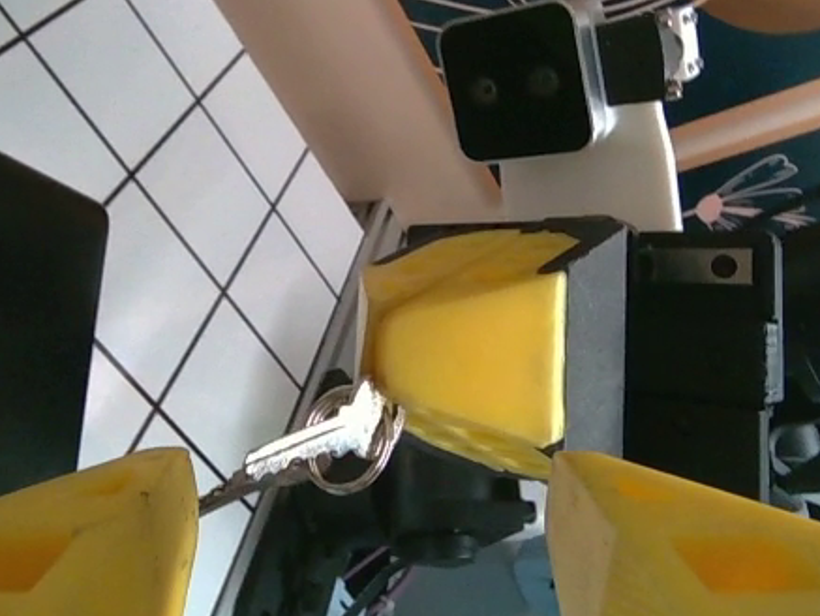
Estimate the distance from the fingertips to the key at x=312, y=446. 4.4 cm
